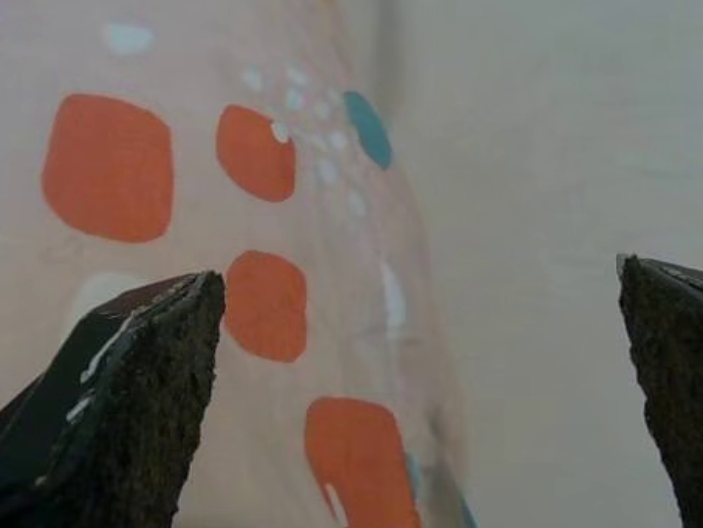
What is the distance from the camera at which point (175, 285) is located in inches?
4.11

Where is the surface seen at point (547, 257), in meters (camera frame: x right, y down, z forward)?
(0.089, -0.003, 0.284)

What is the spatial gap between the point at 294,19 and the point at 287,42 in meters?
0.015

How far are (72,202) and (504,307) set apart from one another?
0.622 ft

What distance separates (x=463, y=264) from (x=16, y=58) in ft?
0.654

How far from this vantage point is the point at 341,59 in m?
0.213

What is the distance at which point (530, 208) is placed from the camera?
11.99 inches

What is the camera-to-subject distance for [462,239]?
0.292 metres

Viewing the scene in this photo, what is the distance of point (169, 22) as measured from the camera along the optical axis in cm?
15.6

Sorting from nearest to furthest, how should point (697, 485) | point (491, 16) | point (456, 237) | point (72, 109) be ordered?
point (697, 485) → point (72, 109) → point (456, 237) → point (491, 16)

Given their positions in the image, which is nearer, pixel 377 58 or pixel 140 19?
pixel 140 19

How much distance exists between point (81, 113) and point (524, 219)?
0.220 metres

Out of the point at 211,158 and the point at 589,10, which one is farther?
the point at 589,10

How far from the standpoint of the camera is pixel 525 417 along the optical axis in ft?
0.769

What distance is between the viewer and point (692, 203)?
12.04 inches

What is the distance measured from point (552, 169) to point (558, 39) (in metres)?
0.129

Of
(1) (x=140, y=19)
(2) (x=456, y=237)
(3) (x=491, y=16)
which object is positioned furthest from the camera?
(3) (x=491, y=16)

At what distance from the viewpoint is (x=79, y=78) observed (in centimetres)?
13.3

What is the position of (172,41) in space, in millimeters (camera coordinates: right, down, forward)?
(-44, -55, 153)

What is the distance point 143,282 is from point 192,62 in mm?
62

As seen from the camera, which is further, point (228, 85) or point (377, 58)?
point (377, 58)

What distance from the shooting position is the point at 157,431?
0.082 meters

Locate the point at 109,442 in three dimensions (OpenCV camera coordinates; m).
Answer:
(-0.026, 0.019, 0.069)
